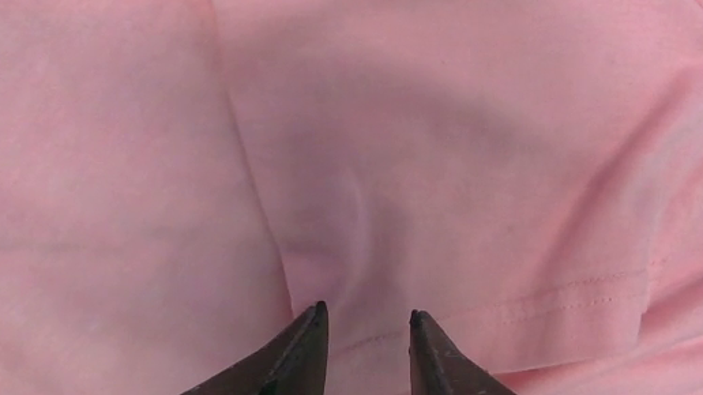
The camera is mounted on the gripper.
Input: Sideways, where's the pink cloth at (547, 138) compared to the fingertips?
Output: Should be 0.05 m to the right.
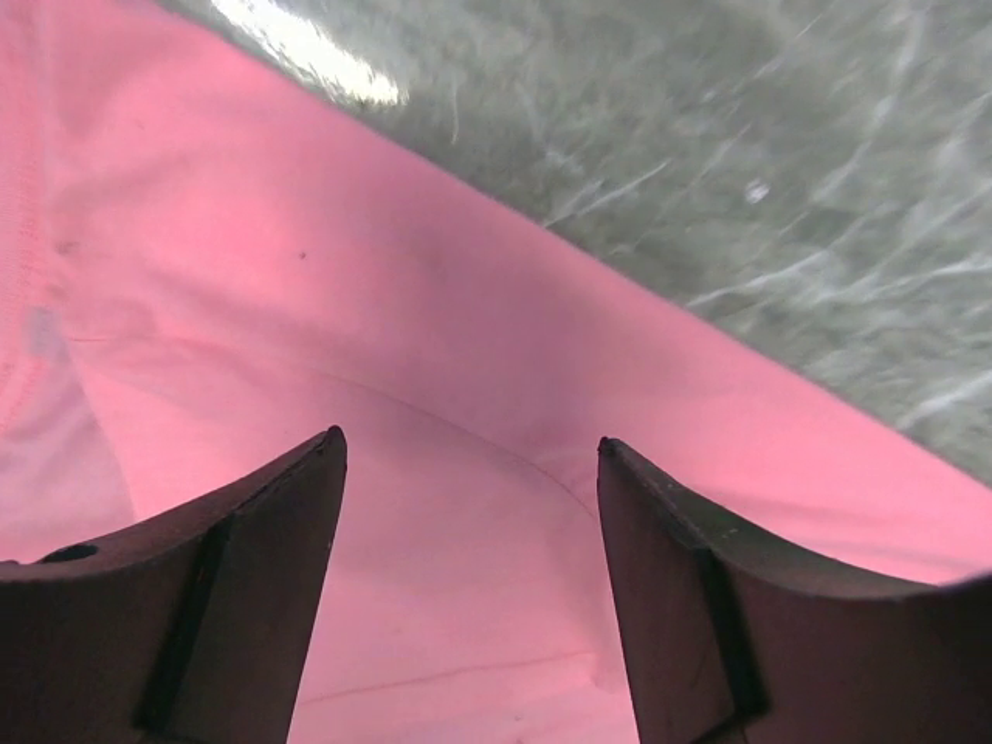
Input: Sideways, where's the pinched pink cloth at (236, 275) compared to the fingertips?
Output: Should be 0.07 m to the left.
